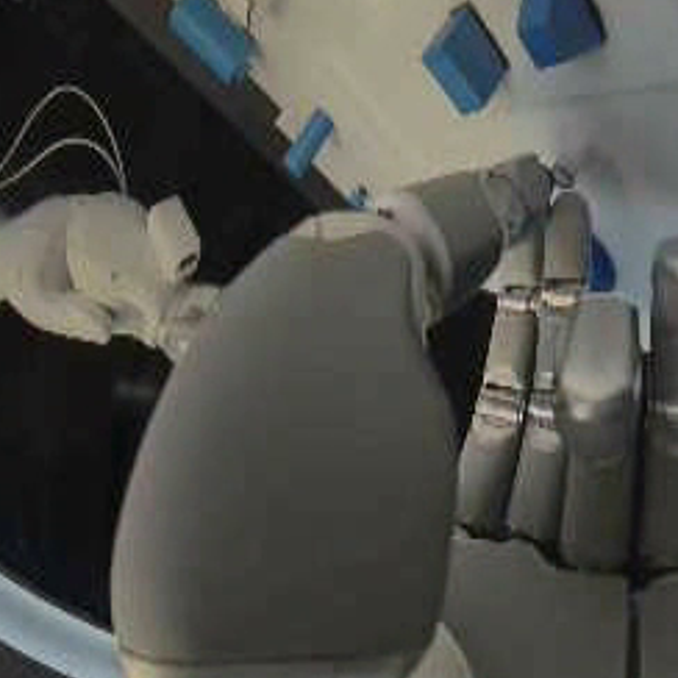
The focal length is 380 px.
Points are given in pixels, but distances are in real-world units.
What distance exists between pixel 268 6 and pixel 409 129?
10.0 cm

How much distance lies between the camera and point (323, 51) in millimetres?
173

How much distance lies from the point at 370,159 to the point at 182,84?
469 mm

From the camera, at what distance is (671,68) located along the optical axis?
50mm

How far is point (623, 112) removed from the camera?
0.246ft

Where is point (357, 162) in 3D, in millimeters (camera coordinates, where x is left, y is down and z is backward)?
(-10, -102, -259)

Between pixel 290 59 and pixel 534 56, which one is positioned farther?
pixel 290 59

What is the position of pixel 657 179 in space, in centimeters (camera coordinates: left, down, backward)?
(-9.6, -4.0, -8.2)

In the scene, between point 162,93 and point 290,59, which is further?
point 162,93

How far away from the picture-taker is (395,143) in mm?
198

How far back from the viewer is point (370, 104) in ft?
0.60

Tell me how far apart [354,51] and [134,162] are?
530 millimetres

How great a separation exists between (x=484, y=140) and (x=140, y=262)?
0.960 feet

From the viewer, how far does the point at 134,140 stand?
0.53 metres

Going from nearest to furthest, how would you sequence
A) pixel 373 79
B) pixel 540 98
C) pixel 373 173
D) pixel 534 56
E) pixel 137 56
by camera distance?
pixel 534 56 < pixel 540 98 < pixel 373 79 < pixel 373 173 < pixel 137 56

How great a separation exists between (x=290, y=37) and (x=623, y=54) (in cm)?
18.2

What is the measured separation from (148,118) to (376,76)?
1.733ft

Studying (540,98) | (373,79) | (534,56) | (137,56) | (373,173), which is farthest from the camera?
(137,56)

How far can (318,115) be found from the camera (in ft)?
0.70

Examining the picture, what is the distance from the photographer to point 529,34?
5.9 centimetres

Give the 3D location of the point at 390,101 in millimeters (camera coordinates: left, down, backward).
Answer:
(-22, -93, -166)

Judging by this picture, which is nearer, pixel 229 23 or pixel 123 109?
pixel 229 23

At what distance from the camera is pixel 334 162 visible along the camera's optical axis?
0.962ft
